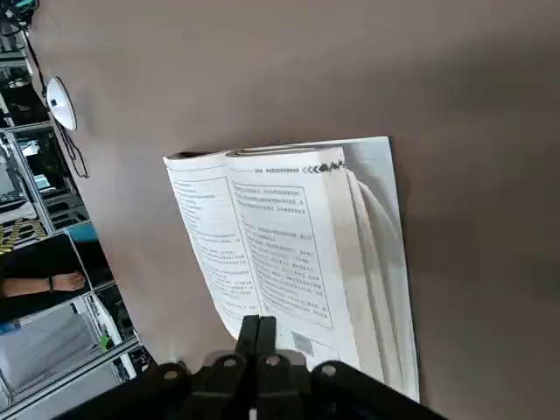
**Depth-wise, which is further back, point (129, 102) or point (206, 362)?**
point (129, 102)

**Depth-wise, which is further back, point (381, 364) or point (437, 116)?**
point (381, 364)

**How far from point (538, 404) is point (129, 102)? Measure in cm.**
59.4 centimetres

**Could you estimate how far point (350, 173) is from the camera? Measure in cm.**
21.2 centimetres

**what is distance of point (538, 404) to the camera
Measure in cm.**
19.9 centimetres

